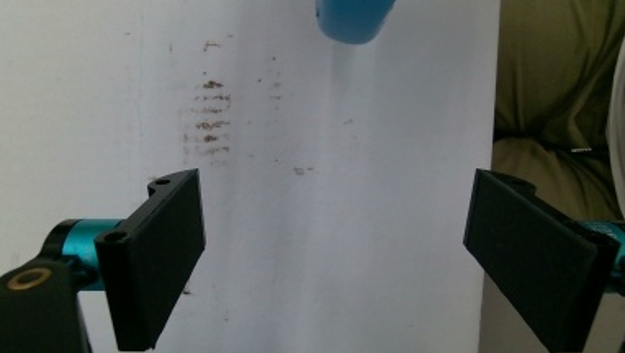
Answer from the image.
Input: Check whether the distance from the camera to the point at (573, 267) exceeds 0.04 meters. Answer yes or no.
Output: yes
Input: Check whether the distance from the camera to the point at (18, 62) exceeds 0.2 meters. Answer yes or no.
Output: yes
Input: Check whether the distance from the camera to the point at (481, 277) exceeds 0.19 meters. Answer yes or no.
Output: yes
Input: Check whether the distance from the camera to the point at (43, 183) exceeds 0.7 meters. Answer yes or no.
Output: no
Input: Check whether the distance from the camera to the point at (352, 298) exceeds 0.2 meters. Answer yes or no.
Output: yes
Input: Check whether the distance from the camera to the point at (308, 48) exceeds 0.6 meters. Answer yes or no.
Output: no
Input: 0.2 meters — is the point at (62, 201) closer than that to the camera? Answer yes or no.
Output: no
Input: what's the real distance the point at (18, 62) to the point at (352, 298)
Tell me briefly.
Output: Close to 0.349 meters.
